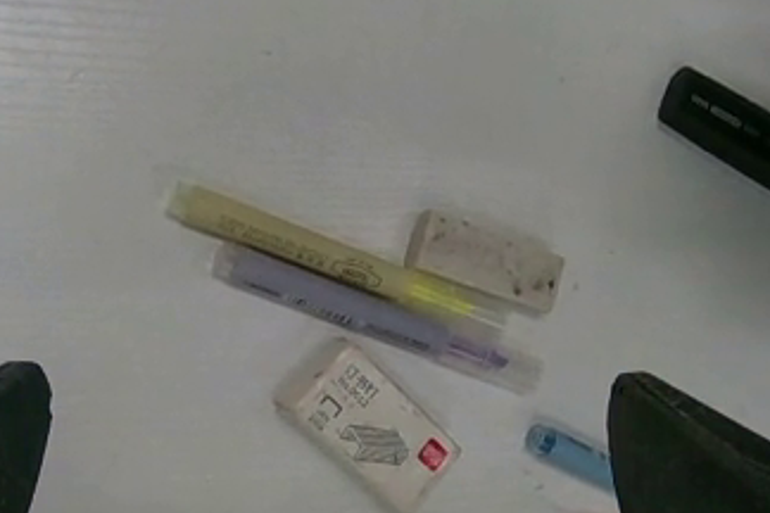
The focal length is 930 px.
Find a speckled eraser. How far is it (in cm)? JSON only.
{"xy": [486, 262], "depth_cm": 31.0}
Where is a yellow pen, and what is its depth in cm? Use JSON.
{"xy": [295, 238], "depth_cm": 28.8}
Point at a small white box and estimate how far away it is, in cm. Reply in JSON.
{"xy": [367, 426], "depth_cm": 29.0}
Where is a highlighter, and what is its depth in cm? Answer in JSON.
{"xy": [747, 136], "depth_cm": 34.8}
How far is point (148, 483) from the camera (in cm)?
28.0
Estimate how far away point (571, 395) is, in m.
0.34
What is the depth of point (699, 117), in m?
0.34
